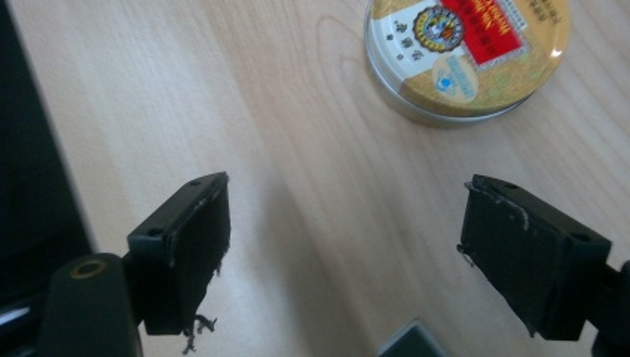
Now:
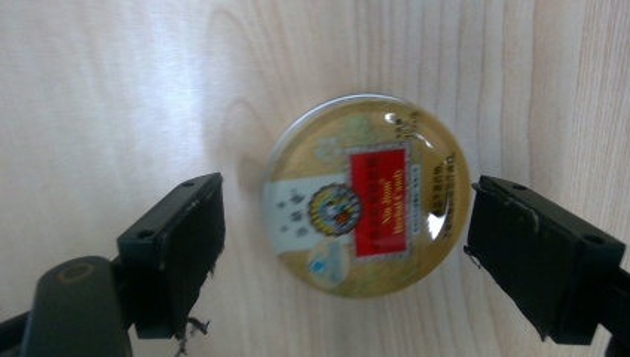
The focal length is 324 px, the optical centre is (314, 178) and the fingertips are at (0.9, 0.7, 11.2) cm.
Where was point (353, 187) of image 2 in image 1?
[445, 5]
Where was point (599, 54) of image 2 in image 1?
out of view
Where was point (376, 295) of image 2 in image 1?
[518, 98]
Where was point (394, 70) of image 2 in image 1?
out of view
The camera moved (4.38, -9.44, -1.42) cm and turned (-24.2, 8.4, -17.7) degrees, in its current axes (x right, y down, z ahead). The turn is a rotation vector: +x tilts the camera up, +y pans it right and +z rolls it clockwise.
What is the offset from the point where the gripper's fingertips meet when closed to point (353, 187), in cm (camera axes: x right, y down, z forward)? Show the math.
Match in image 1: (445, 5)
Lens distortion: small
With the camera's turn undone = (445, 5) rotated by (24.2, -8.4, 17.7) degrees = (512, -145)
Disparity in y = -145 - 187 = -332 px
Pixels from centre = -145 - 178 = -323 px
Depth = (focal length · move down - pixels from centre · move ahead) / disparity = (324 · (-9.44) - (-323) · (-1.42)) / (-332) = (-3058.56 - 458.66) / (-332) = -3517.22 / (-332) = 10.6 cm
Right of the camera = (x - centre x) · depth / focal length = (353 - 314) · 10.6 / 324 = 1.3 cm
Down from the camera = (y - centre y) · depth / focal length = (187 - 178) · 10.6 / 324 = 0.3 cm
Offset = (right, down, depth) - fingertips = (1.3, 0.3, 10.6) - (0.9, 0.7, 11.2) = (0.4, -0.4, -0.6) cm
Would the fingertips close on that exact spot? yes
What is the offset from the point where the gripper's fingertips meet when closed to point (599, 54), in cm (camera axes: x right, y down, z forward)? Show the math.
Match in image 1: out of view, so can't triangulate
Depth ≈ 12.5 cm
Right of the camera = (x - centre x) · depth / focal length = (599 - 314) · 12.5 / 324 = 11.0 cm
Down from the camera = (y - centre y) · depth / focal length = (54 - 178) · 12.5 / 324 = -4.8 cm
Offset = (right, down, depth) - fingertips = (11.0, -4.8, 12.5) - (0.9, 0.7, 11.2) = (10.1, -5.5, 1.3) cm
Would the fingertips close on that exact spot? no
